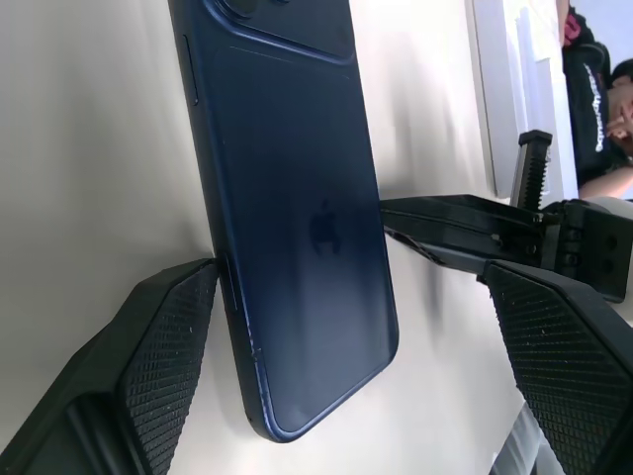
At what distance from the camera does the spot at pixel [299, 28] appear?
11.8 cm
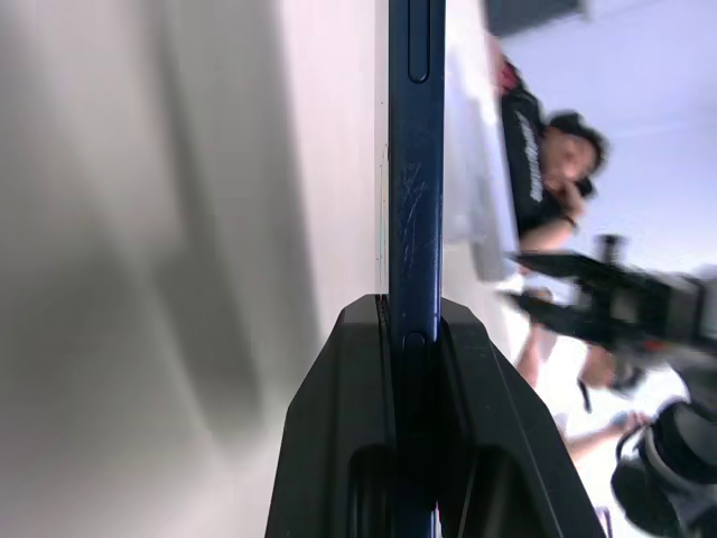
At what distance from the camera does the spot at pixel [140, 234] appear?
10.3 cm
